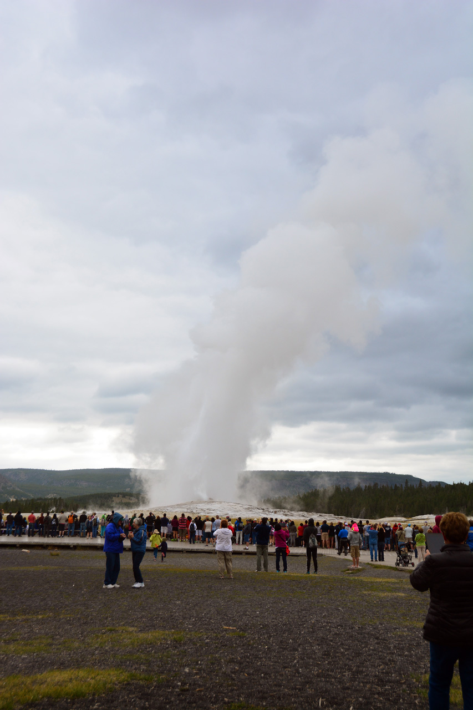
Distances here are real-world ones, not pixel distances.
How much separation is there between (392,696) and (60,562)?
22544 mm

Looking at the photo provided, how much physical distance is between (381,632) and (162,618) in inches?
181

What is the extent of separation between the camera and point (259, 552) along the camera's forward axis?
23.4m

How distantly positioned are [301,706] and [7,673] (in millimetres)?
3915

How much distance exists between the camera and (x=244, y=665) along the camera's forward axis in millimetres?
8219

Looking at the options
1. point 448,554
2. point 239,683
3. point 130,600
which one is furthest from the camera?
point 130,600

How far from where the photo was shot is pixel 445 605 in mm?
5535

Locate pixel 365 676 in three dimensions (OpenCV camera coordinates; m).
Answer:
(1.82, 4.55, 7.85)

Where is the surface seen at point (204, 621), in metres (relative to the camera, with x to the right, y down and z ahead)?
(-0.67, 5.61, 11.69)

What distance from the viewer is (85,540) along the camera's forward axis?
40.0 m

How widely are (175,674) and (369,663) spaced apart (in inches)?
120

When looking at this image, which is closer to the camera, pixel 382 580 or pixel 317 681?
pixel 317 681

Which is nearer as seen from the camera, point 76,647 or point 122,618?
point 76,647

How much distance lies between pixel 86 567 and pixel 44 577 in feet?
13.3

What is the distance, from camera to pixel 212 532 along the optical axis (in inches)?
1591

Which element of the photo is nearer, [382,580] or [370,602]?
[370,602]

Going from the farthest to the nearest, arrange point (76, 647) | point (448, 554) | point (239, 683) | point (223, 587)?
point (223, 587), point (76, 647), point (239, 683), point (448, 554)

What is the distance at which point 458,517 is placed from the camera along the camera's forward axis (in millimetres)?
5801

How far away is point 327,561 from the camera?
30594 mm

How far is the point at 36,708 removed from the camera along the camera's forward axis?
6.10m

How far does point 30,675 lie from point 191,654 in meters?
2.56

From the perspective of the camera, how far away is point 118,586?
17594 millimetres

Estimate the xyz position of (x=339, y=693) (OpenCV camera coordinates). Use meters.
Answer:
(1.31, 4.32, 7.09)
